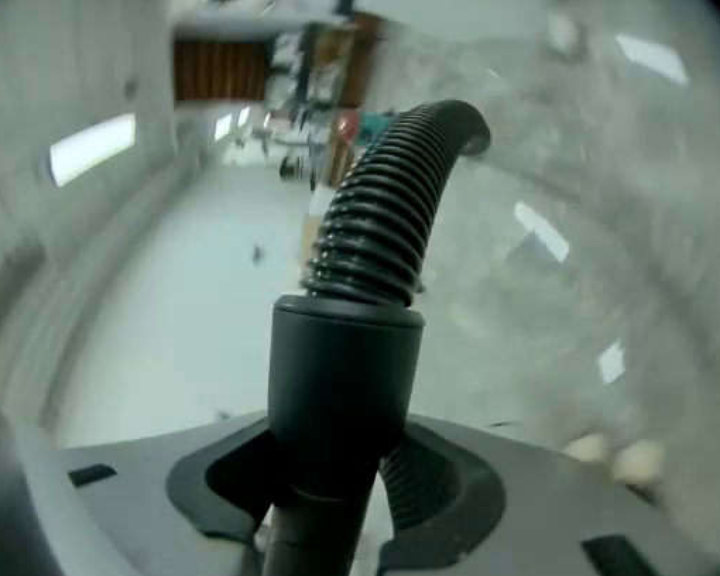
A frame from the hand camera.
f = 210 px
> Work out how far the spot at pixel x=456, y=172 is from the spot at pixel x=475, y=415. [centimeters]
114.6
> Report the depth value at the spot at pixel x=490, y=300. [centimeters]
81.6
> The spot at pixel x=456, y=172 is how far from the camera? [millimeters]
1015
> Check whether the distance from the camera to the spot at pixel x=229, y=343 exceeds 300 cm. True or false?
false
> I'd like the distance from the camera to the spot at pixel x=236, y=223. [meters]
2.486
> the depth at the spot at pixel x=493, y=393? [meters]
0.718
